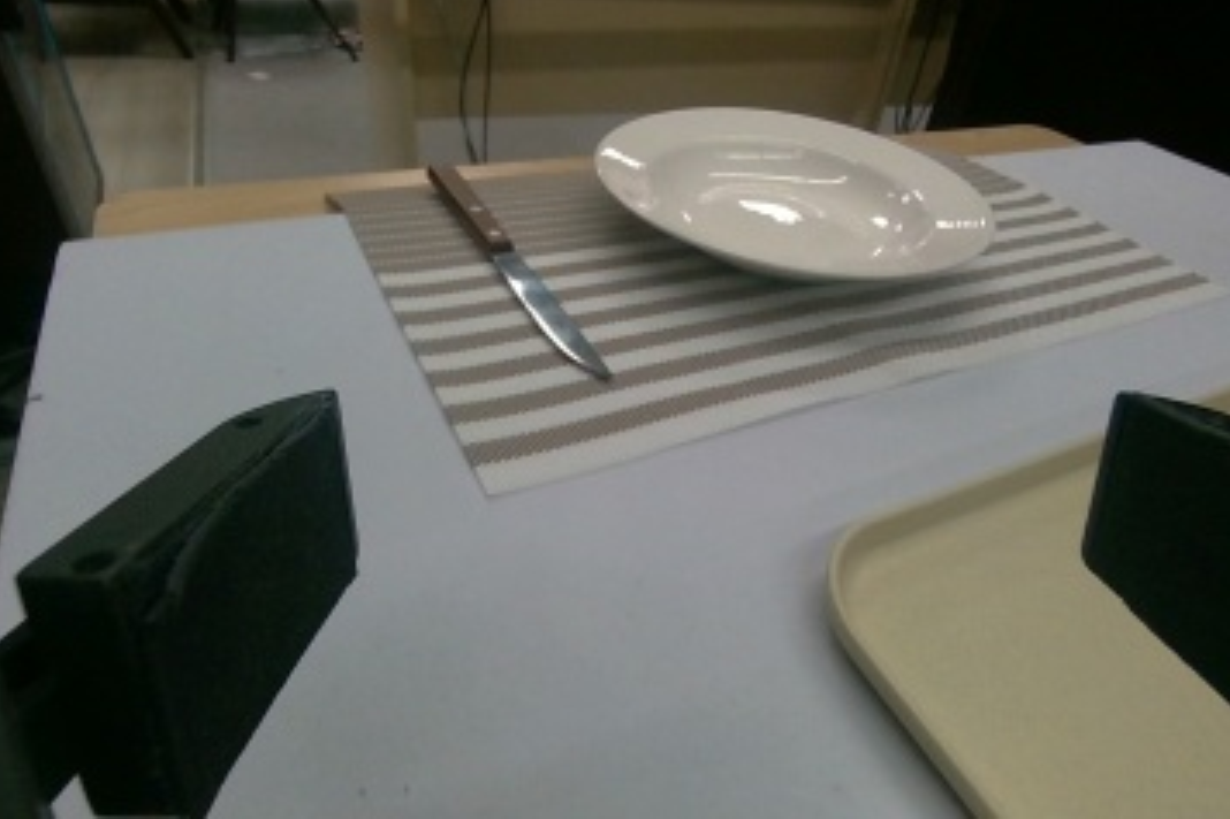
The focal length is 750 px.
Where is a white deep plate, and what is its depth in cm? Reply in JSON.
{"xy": [796, 184], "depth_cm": 45.1}
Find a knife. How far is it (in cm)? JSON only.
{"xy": [519, 271], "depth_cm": 35.5}
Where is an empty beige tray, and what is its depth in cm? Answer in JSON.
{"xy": [1052, 682], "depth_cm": 21.2}
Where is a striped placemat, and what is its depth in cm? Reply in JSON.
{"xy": [737, 347], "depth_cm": 33.2}
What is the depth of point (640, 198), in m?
0.377
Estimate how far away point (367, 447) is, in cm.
25.8
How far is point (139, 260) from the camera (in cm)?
33.5
